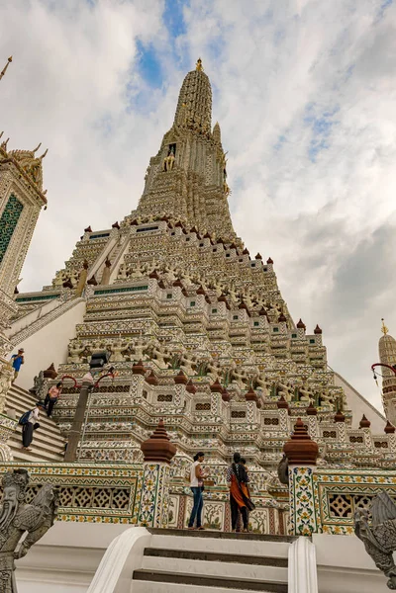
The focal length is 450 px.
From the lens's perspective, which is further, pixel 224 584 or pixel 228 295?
pixel 228 295

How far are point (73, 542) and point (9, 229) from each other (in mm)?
8027

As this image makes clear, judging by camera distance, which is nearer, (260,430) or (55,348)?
(260,430)

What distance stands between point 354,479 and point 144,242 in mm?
20962

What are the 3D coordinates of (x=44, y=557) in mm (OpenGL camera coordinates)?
(-1774, -3018, -5156)

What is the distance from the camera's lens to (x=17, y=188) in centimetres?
1133

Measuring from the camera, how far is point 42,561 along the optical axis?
5.13m

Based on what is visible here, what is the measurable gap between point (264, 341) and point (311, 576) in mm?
16145

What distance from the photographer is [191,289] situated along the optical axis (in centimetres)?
1967

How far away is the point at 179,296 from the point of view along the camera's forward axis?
17469 mm

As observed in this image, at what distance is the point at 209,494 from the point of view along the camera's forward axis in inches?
362

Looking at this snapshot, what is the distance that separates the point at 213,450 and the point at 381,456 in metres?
6.88

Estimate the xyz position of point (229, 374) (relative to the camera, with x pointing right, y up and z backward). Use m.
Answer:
(1.06, -2.64, -15.20)

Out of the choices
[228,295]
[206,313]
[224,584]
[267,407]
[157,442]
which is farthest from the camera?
[228,295]

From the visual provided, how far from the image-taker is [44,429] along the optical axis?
11367 mm

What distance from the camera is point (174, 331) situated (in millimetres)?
16000

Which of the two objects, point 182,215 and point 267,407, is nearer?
point 267,407

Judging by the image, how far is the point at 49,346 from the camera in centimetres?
1485

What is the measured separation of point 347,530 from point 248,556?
1.07 m

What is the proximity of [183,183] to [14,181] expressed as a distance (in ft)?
73.9

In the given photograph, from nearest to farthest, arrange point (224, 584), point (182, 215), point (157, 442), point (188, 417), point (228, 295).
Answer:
point (224, 584) → point (157, 442) → point (188, 417) → point (228, 295) → point (182, 215)

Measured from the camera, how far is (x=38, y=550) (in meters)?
5.24

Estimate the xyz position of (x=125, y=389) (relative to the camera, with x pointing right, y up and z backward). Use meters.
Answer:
(-1.97, -2.53, -12.10)
